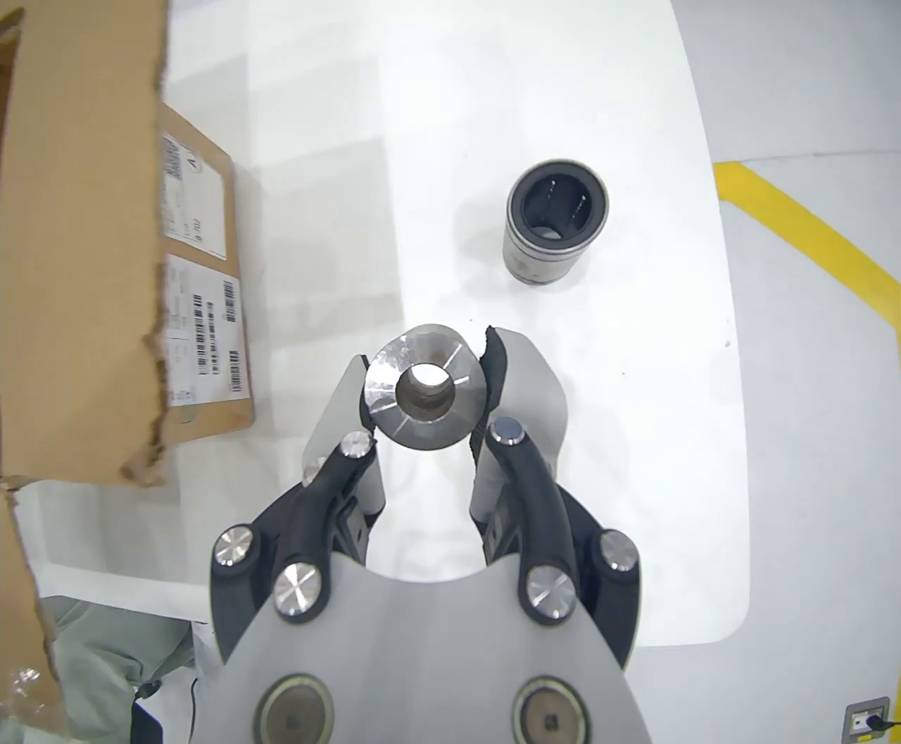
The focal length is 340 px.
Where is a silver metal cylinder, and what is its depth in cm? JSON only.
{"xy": [558, 205], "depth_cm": 20.1}
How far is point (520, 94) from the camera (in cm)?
24.2
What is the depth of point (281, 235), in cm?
27.2
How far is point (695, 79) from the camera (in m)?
0.760
